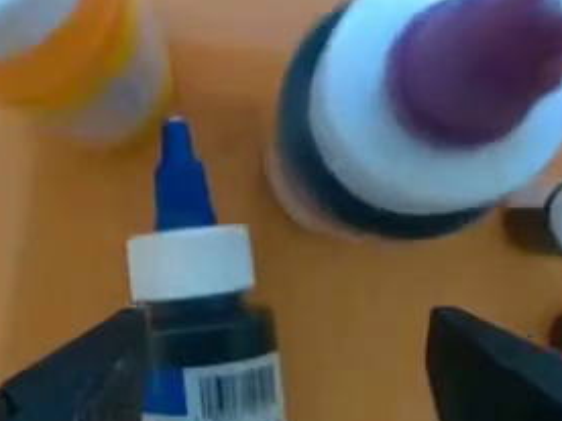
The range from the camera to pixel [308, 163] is 95 mm.
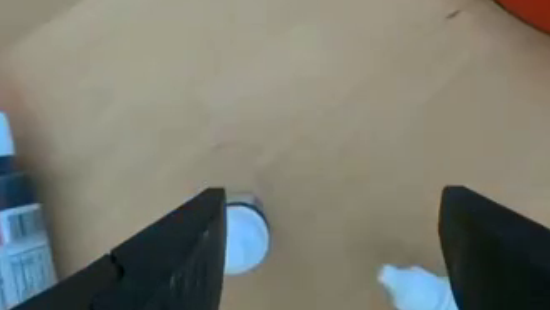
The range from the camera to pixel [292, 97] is 180 mm.
